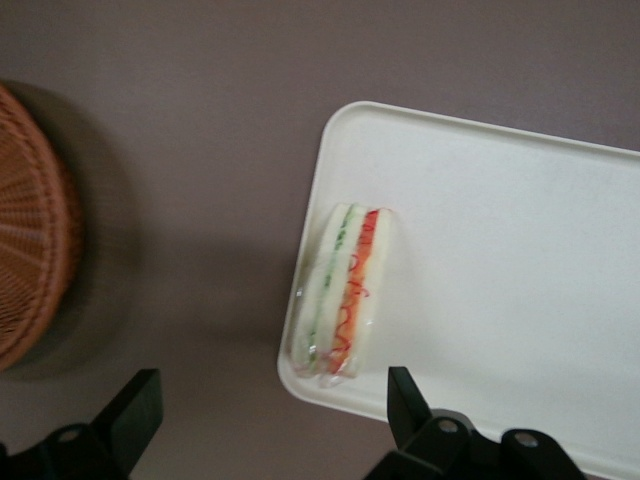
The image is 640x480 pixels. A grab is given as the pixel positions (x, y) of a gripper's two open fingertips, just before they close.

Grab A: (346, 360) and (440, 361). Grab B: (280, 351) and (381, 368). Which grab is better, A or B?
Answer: B

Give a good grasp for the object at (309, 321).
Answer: [[288, 314], [381, 319]]

